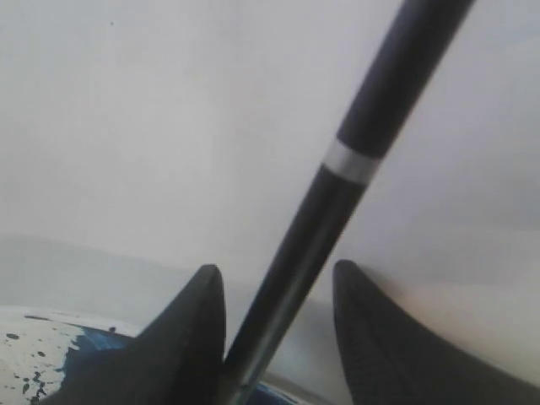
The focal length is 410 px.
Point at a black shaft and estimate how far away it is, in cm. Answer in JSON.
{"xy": [424, 25], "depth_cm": 9.6}
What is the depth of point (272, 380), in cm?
14.9
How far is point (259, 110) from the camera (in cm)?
12.1
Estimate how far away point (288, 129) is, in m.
0.119
